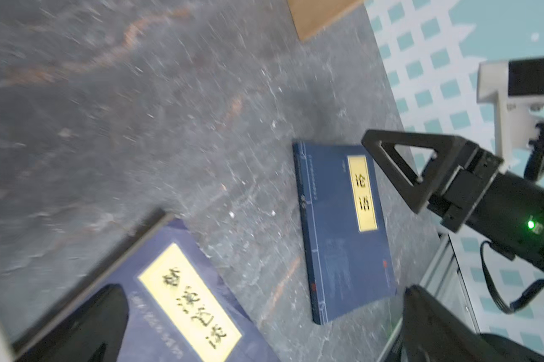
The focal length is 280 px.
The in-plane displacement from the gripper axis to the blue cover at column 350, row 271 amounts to 109 millimeters right and 193 millimeters down.
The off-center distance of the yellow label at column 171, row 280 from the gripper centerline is 63 millimeters left.
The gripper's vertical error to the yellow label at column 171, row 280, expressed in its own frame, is 85 millimeters down.
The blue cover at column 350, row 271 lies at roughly 337 millimeters from the camera.
